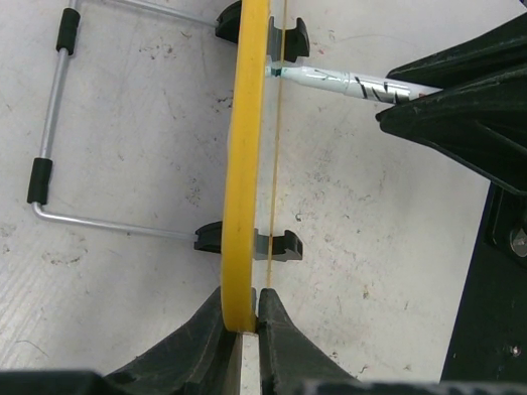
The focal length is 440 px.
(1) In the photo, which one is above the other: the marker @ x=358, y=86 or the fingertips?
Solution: The marker @ x=358, y=86
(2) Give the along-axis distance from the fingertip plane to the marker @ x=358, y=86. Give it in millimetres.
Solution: 92
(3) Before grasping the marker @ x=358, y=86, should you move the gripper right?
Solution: Yes
